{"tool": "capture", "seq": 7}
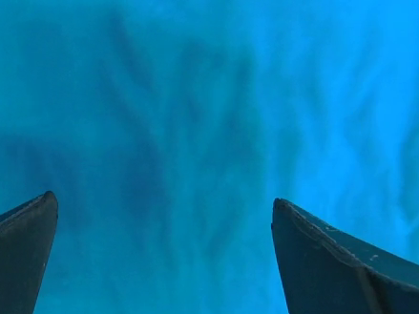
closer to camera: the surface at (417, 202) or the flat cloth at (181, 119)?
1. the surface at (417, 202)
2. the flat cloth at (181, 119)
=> 2.
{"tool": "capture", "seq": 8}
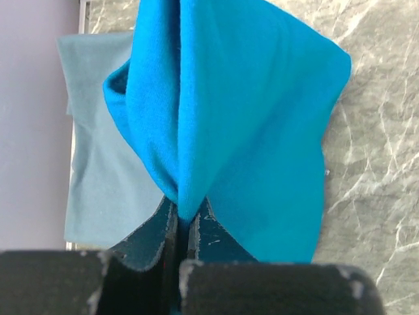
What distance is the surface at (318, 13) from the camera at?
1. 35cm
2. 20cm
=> 1.
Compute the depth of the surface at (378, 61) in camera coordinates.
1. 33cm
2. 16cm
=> 1.
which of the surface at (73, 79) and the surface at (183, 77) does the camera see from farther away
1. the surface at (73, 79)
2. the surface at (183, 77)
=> 1.
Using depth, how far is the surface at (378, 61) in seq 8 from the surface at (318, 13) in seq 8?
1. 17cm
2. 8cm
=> 2.
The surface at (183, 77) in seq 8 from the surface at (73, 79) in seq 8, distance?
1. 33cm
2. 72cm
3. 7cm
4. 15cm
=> 1.
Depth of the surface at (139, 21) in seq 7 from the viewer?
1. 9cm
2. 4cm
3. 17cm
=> 3.
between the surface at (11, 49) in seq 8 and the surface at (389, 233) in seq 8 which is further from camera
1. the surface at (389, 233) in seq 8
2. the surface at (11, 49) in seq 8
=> 2.
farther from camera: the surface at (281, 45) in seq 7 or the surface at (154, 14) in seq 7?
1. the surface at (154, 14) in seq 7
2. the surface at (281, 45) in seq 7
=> 2.
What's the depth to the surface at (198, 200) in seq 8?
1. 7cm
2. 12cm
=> 2.
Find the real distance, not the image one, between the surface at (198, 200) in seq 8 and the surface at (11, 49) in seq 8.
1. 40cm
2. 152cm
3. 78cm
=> 1.
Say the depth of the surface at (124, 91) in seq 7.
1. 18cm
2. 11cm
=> 1.
